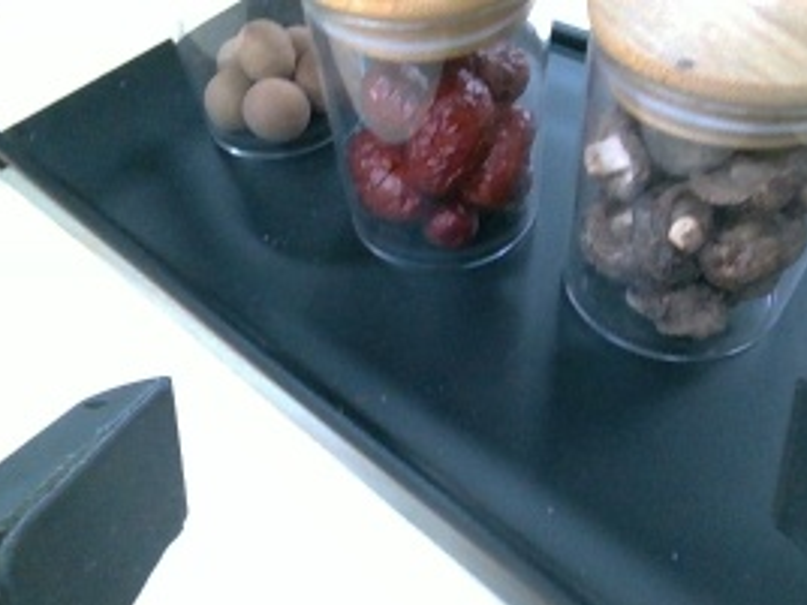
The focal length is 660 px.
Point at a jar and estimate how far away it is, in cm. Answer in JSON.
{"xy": [432, 67], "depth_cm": 15.8}
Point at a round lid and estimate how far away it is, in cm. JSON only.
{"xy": [757, 52], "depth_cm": 12.0}
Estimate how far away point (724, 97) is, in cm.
11.9
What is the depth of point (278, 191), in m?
0.24
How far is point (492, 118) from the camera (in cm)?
17.7
